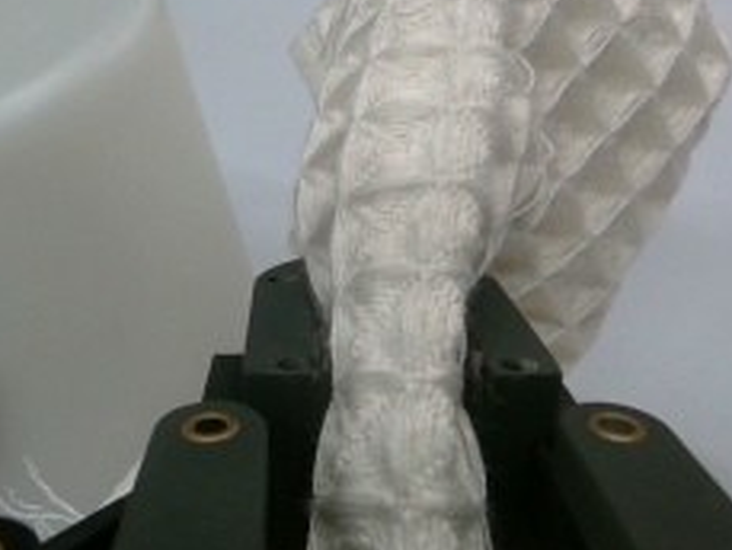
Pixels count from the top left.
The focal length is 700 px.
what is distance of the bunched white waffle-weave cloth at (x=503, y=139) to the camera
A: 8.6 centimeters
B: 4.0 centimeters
A: 8.6 centimeters
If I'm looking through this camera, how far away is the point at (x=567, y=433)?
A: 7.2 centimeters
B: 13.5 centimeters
A: 7.2 centimeters
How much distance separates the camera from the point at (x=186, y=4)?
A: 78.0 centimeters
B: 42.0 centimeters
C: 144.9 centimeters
B: 42.0 centimeters
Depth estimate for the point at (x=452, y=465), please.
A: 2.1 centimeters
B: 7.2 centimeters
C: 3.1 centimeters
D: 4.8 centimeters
B: 7.2 centimeters
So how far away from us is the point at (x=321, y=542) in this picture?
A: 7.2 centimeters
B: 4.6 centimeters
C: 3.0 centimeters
A: 7.2 centimeters
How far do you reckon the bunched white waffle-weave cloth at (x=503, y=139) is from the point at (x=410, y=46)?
1.7 centimeters.
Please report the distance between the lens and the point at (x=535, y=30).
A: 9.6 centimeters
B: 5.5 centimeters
A: 9.6 centimeters
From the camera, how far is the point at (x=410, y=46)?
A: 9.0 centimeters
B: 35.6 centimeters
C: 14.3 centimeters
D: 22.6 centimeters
A: 9.0 centimeters
